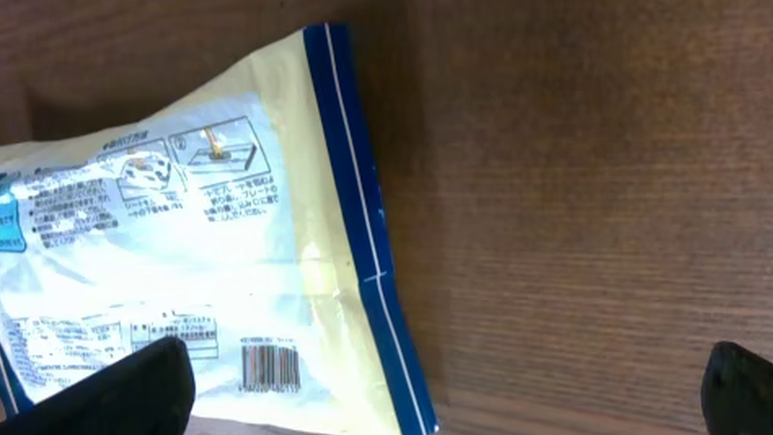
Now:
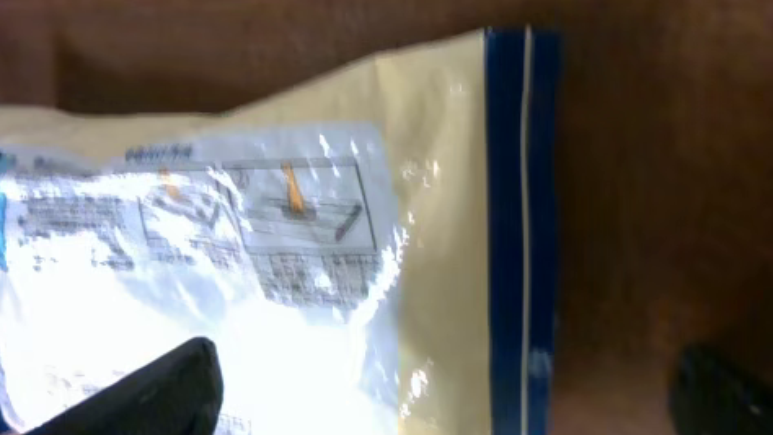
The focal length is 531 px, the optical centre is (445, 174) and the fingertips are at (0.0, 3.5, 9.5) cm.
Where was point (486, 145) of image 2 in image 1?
[314, 91]
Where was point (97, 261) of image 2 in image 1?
[90, 226]
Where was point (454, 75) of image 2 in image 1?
[290, 55]
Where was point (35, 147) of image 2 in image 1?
[31, 163]
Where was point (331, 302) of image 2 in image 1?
[250, 211]
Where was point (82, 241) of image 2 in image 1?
[78, 214]
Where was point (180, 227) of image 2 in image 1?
[146, 186]
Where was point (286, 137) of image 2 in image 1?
[204, 110]
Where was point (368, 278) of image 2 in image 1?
[269, 189]
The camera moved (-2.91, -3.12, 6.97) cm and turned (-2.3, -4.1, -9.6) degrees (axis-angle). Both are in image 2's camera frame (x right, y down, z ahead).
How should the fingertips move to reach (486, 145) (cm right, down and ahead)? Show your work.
Match in image 1: (314, 91)
Lens distortion: small
With the camera's turn undone = (314, 91) rotated by (2.3, 4.1, 9.6) degrees = (370, 53)
Shift in x = 370 - 486 = -116 px
Pixels from centre = 370 - 445 = -75 px
Depth = (focal length * move right - pixels from centre * move ahead) / shift = (531 * (-2.91) - (-75) * 6.97) / (-116) = (-1545.21 - (-522.75)) / (-116) = -1022.46 / (-116) = 8.8 cm
Right of the camera = (x - centre x) * depth / focal length = (486 - 445) * 8.8 / 531 = 0.7 cm
Down from the camera = (y - centre y) * depth / focal length = (145 - 174) * 8.8 / 531 = -0.5 cm
Offset = (right, down, depth) - fingertips = (0.7, -0.5, 8.8) - (0.0, 3.5, 9.5) = (0.7, -4.0, -0.7) cm
If I closed now, would that point be between the fingertips? no
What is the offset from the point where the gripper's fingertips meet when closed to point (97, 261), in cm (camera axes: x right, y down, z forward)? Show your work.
Match in image 1: (90, 226)
Lens distortion: small
With the camera's turn undone = (90, 226) rotated by (2.3, 4.1, 9.6) degrees = (141, 149)
Shift in y = 149 - 261 = -112 px
Pixels from centre = 149 - 174 = -25 px
Depth = (focal length * move down - pixels from centre * move ahead) / shift = (531 * (-3.12) - (-25) * 6.97) / (-112) = (-1656.72 - (-174.25)) / (-112) = -1482.47 / (-112) = 13.2 cm
Right of the camera = (x - centre x) * depth / focal length = (97 - 445) * 13.2 / 531 = -8.7 cm
Down from the camera = (y - centre y) * depth / focal length = (261 - 174) * 13.2 / 531 = 2.2 cm
Offset = (right, down, depth) - fingertips = (-8.7, 2.2, 13.2) - (0.0, 3.5, 9.5) = (-8.7, -1.3, 3.7) cm
If I closed now, would that point be between the fingertips? no
